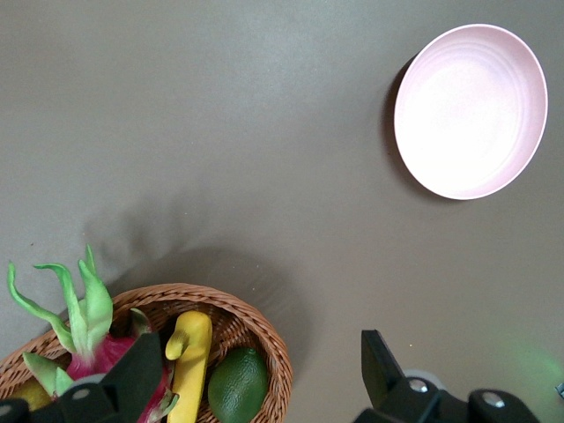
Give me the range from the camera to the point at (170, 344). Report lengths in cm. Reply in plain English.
I'd say 29.0 cm.
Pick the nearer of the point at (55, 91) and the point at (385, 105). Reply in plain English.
Going with the point at (55, 91).
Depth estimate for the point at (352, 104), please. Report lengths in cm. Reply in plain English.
39.3 cm, roughly.
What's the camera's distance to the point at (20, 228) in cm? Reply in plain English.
36.1 cm or so.
